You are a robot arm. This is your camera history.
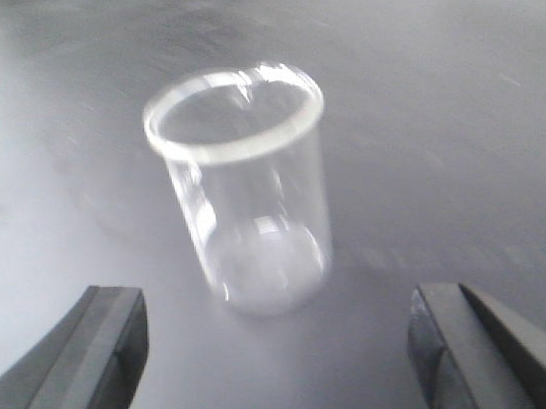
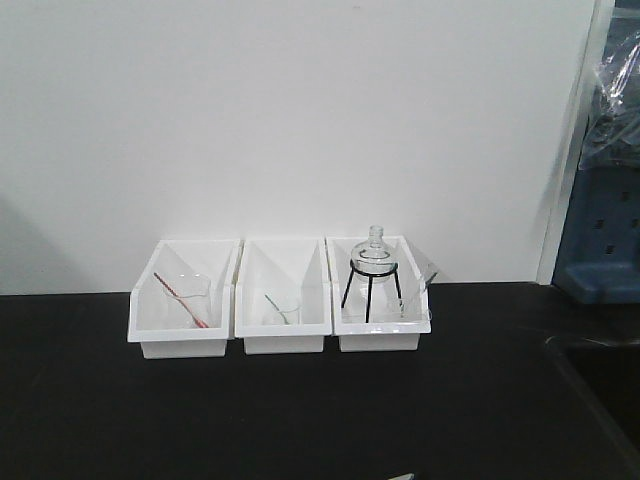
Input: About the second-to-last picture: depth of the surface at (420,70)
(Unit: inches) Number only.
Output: 13.1
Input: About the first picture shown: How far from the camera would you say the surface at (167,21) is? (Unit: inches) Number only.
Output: 19.1
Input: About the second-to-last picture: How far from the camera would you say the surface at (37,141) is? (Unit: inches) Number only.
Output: 12.9
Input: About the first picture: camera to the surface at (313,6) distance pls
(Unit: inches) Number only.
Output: 18.5
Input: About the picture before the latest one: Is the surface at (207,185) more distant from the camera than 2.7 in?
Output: yes
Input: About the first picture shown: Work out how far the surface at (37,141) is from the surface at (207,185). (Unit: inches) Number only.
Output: 8.1
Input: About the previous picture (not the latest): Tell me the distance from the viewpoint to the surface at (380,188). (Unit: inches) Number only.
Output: 9.5
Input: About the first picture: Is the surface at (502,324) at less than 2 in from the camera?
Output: no
